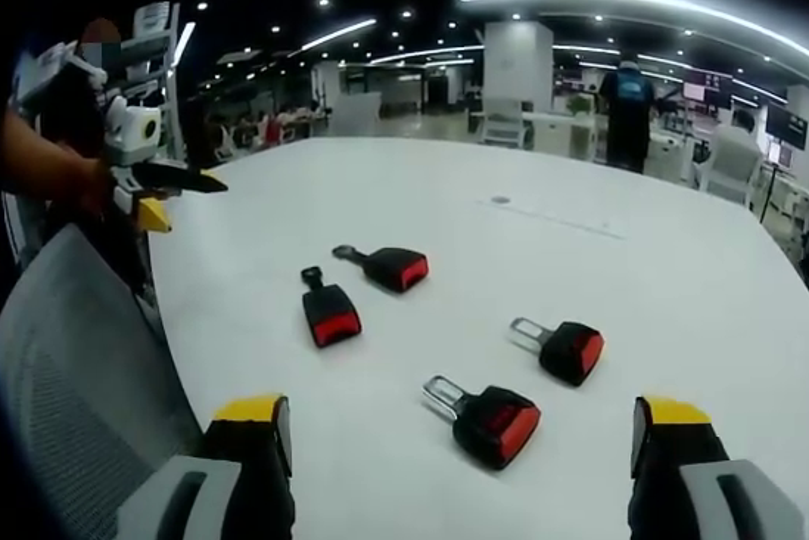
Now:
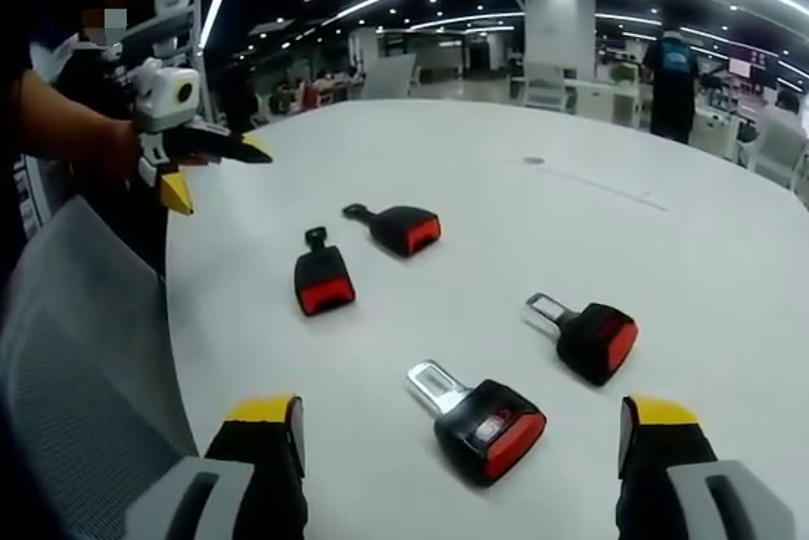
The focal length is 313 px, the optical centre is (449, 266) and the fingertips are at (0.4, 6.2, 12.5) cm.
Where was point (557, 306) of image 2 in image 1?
[536, 326]
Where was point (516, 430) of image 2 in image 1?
[519, 422]
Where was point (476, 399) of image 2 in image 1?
[485, 401]
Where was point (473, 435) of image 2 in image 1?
[487, 429]
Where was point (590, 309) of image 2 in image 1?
[563, 326]
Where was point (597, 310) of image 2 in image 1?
[569, 327]
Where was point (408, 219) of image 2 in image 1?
[399, 259]
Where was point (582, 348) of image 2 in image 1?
[561, 357]
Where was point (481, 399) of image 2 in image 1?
[489, 401]
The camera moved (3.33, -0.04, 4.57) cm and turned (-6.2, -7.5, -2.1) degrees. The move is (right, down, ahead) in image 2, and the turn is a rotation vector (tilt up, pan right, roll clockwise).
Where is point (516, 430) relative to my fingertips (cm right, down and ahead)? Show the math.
In image 1: (519, 422)
Lens distortion: noticeable, but triangulation still works here
With the camera's turn undone = (519, 422) rotated by (6.2, 7.5, 2.1) degrees = (554, 390)
Parallax in y = 390 - 430 = -40 px
Pixels from centre = 390 - 266 = 124 px
Depth = (focal length · move down - pixels from centre · move ahead) / parallax = (313 · (-0.04) - 124 · 4.57) / (-40) = (-12.52 - 566.68) / (-40) = -579.2 / (-40) = 14.5 cm
Right of the camera ≈ 3.5 cm
Down from the camera ≈ 8.6 cm
Offset = (right, down, depth) - fingertips = (3.5, 8.6, 14.5) - (0.4, 6.2, 12.5) = (3.1, 2.4, 2.0) cm
Between the fingers? no
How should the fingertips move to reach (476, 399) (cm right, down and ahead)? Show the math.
In image 1: (485, 401)
Lens distortion: small
With the camera's turn undone = (485, 401) rotated by (6.2, 7.5, 2.1) degrees = (521, 367)
Parallax in x = 521 - 476 = 45 px
Pixels from centre = 521 - 449 = 72 px
Depth = (focal length · move right - pixels from centre · move ahead) / parallax = (313 · 3.33 - 72 · 4.57) / 45 = (1042.29 - 329.04) / 45 = 713.25 / 45 = 15.8 cm
Right of the camera ≈ 1.5 cm
Down from the camera ≈ 7.2 cm
Offset = (right, down, depth) - fingertips = (1.5, 7.2, 15.8) - (0.4, 6.2, 12.5) = (1.1, 1.0, 3.3) cm
Between the fingers? no
